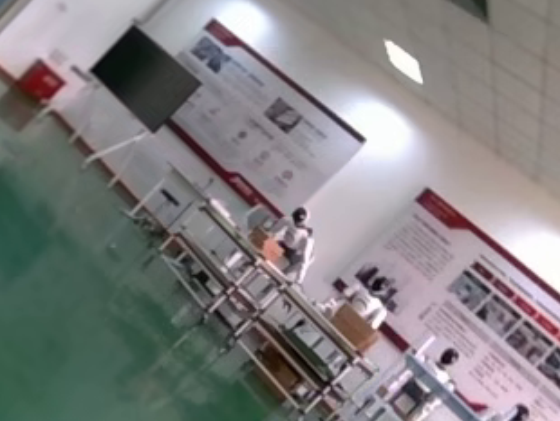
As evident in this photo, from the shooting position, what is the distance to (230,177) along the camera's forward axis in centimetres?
728.4

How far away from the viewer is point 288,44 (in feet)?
25.199

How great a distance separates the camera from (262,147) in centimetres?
736.0

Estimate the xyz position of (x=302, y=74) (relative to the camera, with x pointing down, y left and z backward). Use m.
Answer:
(-1.409, -0.222, -7.541)

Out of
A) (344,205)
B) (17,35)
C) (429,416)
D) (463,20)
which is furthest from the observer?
(17,35)

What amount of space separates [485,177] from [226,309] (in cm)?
276.1

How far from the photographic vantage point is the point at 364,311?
258.96 inches

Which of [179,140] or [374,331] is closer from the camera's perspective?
[374,331]

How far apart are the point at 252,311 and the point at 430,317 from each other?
1631mm

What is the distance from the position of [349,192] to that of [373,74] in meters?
1.310

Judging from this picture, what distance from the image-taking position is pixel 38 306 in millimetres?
3551

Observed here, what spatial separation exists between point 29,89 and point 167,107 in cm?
168.6

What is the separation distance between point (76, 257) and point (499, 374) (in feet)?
12.390

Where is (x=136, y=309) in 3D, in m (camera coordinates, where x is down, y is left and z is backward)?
(0.688, 0.996, -4.815)

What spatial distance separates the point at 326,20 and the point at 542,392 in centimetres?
411.6

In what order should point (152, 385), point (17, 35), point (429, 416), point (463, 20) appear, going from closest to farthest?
point (152, 385), point (463, 20), point (429, 416), point (17, 35)

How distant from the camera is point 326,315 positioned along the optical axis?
21.019 ft

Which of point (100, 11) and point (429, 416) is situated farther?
point (100, 11)

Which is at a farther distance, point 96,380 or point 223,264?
point 223,264

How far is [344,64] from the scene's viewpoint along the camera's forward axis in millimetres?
7523

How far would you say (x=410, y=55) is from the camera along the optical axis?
6547 mm

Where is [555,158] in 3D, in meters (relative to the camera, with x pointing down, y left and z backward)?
(-0.425, -2.259, -6.046)

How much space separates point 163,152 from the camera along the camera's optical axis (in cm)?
743.5
